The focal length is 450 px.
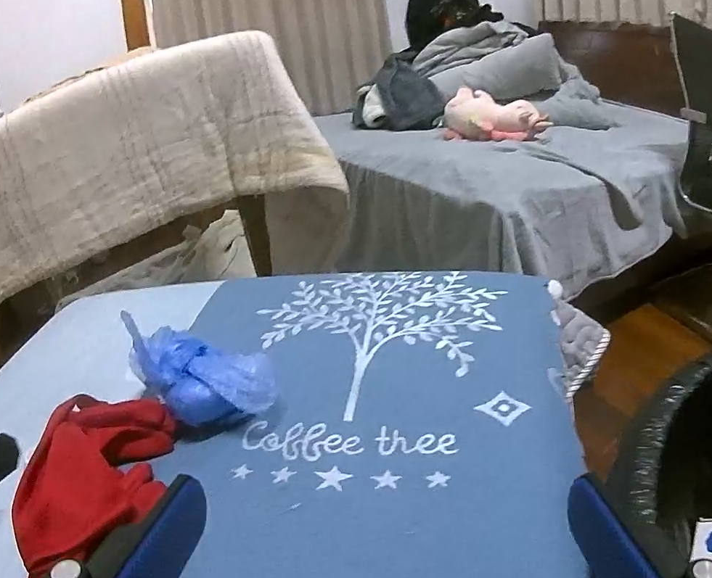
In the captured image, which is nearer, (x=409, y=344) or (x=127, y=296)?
(x=409, y=344)

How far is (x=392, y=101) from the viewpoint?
1.601 m

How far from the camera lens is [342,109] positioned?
107.44 inches

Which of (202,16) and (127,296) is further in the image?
(202,16)

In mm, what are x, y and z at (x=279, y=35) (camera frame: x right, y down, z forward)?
(-479, -1540, 2344)

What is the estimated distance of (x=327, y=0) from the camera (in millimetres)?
2368

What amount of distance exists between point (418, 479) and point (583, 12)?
3.091 meters

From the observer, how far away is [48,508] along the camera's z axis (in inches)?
6.93

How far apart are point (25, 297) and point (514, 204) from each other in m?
2.103

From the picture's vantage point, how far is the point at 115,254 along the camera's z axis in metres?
2.222

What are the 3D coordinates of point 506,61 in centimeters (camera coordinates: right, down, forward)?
(52.9, -86.3, 142.4)

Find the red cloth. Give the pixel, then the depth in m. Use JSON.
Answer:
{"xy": [88, 478], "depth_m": 0.195}

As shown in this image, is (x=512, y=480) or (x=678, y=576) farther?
(x=512, y=480)

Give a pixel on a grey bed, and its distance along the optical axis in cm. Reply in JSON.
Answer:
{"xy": [496, 165], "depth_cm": 89.7}

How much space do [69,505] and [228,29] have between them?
265.8 centimetres

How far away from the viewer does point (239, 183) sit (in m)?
0.689

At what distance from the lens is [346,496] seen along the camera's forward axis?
216mm

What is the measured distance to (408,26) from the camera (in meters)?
2.699

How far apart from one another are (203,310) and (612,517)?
404 mm
